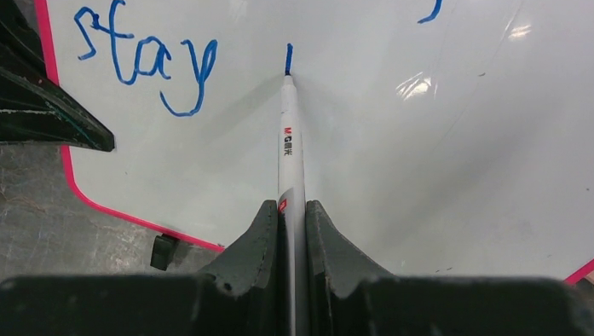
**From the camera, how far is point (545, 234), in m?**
It's roughly 0.214 m from the lens.

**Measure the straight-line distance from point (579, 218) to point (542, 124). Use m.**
Around 0.070 m.

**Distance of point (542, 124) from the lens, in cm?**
Approximately 17.5 cm.

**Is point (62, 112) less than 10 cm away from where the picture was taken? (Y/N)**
N.

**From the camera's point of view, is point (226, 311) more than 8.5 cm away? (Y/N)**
N.

